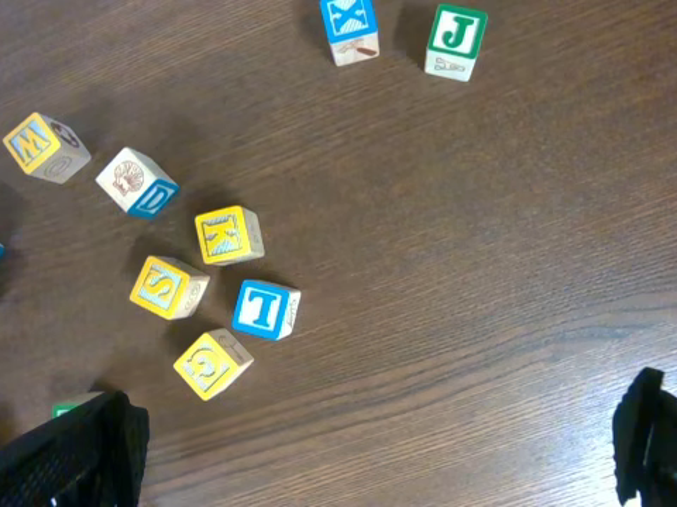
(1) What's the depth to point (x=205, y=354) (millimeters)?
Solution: around 277 mm
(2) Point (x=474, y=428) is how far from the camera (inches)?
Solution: around 11.1 in
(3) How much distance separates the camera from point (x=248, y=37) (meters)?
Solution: around 0.320 m
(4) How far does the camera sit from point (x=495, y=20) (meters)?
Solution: around 0.298 m
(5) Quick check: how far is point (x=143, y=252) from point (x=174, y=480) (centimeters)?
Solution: around 15.5 cm
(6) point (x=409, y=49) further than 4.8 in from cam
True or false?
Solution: true
